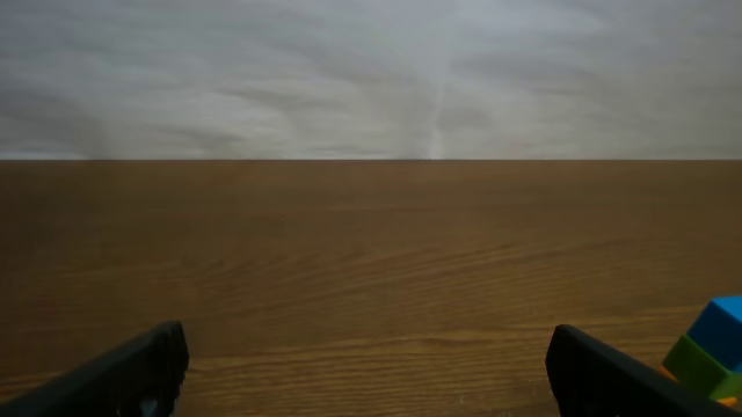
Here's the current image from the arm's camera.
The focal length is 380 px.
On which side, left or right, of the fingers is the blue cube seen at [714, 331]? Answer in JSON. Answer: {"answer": "right"}
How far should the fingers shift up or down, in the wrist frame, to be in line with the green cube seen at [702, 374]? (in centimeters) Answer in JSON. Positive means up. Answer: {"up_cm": -10.9}
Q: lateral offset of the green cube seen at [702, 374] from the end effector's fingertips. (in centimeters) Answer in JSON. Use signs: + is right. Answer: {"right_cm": 19.2}
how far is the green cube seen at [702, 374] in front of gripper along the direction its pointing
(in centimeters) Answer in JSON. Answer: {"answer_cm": 9.3}
